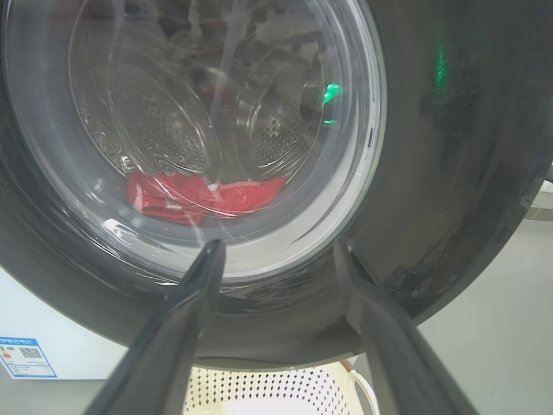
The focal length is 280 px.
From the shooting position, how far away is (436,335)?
0.644m

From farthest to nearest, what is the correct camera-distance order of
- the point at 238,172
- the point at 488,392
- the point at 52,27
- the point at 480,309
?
the point at 480,309
the point at 488,392
the point at 238,172
the point at 52,27

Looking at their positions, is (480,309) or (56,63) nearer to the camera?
(56,63)

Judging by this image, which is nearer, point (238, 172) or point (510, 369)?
point (238, 172)

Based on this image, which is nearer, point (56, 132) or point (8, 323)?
point (56, 132)

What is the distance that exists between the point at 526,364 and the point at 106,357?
84.5cm

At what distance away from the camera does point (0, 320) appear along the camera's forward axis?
362 mm

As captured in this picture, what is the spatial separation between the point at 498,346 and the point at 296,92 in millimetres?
755

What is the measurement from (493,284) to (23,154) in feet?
3.608

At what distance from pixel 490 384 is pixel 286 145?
0.649 metres

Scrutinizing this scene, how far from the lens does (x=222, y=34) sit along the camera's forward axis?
261 mm

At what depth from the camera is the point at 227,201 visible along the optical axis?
1.155 feet

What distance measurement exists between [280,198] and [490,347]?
66.4cm

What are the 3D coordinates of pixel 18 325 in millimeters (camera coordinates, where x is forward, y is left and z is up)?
(369, 350, -161)

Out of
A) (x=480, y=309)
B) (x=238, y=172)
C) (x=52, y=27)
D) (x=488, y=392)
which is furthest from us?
(x=480, y=309)

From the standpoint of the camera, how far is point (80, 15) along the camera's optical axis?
0.785 feet

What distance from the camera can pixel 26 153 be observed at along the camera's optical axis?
0.831ft

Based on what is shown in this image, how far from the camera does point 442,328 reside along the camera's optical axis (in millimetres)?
665

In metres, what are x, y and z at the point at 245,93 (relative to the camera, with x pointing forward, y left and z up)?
(0.298, 0.033, 0.123)

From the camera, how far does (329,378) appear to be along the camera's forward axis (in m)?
0.435

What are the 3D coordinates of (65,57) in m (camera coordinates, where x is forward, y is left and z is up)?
(0.253, 0.199, 0.142)

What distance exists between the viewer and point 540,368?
0.591 meters

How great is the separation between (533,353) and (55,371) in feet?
3.205
